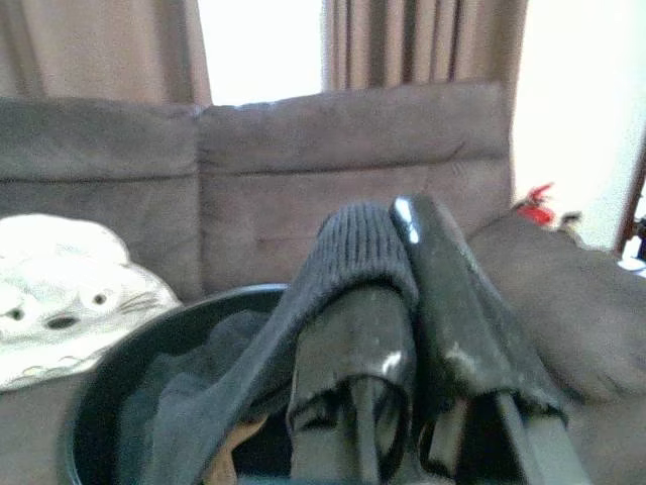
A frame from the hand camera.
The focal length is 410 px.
By my estimate, the dark grey ribbed cloth @ (303, 314) is 6 cm from the camera.
Taking depth into account, the point at (168, 124) and the dark grey ribbed cloth @ (303, 314) are 105 cm apart.
When the point at (373, 60) and the point at (168, 124) are compared by distance to the camera, the closer is the point at (168, 124).
Seen from the camera, the point at (324, 128) lies at a depth of 103 cm.
The image puts the point at (379, 89) at a depth of 107 cm.
